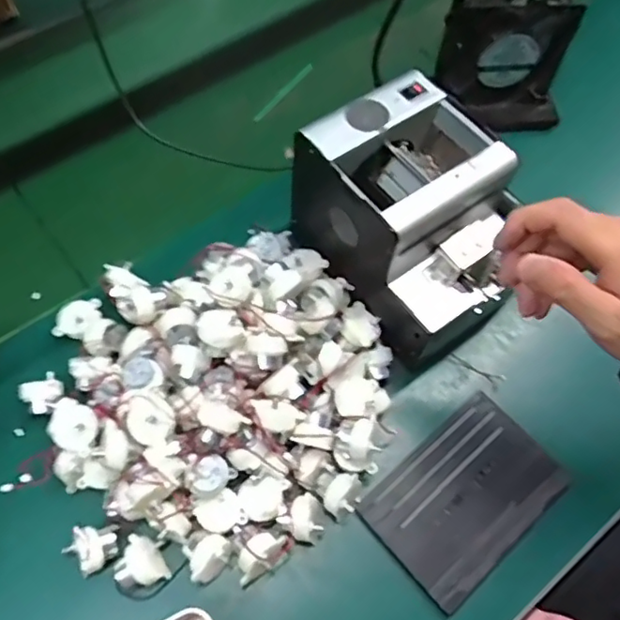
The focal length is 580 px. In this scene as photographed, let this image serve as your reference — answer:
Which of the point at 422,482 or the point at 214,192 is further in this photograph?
the point at 214,192

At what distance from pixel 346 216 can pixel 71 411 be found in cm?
26.0

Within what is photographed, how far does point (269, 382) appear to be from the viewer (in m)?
0.46

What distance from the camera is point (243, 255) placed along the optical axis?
1.587 ft

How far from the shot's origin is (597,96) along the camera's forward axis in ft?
2.25

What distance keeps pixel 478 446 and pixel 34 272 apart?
1.772ft

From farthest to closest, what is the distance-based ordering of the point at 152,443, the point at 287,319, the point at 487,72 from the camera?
the point at 487,72 > the point at 287,319 > the point at 152,443

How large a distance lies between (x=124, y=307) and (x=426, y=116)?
0.30 metres

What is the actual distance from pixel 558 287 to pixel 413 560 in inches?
9.14

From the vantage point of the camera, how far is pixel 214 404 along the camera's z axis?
0.44 metres

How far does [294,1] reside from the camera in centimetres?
111.4

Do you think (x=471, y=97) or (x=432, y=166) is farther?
(x=471, y=97)

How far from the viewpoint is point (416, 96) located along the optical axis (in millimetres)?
469

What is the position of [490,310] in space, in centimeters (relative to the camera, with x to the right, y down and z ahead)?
(15.0, 0.1, 48.4)

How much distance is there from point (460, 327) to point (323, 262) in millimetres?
127

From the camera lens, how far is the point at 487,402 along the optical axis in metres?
0.50

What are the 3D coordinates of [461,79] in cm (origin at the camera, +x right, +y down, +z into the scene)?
(16.2, -24.6, 61.7)

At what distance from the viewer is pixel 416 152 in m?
0.52

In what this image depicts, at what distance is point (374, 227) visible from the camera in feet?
1.38

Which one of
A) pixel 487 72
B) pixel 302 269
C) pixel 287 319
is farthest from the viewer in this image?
pixel 487 72

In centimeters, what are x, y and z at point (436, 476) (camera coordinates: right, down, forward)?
(10.1, 13.3, 46.5)

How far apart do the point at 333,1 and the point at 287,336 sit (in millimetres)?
484

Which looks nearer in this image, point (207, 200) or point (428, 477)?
point (428, 477)
